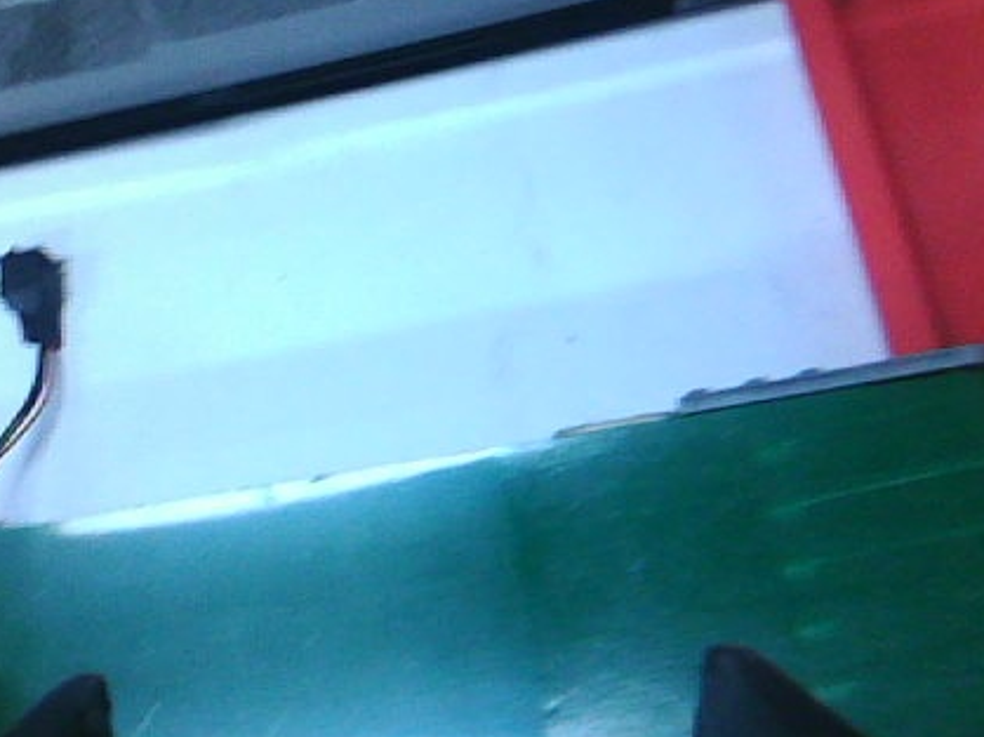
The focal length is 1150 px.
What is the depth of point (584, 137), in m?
0.397
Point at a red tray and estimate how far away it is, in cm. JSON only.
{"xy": [973, 27], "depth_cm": 37.2}
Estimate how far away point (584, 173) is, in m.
0.393
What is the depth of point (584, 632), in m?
0.278
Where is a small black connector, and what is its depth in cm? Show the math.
Position in the image: (31, 279)
Endpoints: (29, 250), (29, 342)
Apparent size = 342 - 250 = 92 px
Actual size: about 3.4 cm
Distance = focal length * actual size / apparent size = 1150 * 3.4 / 92 = 42.5 cm
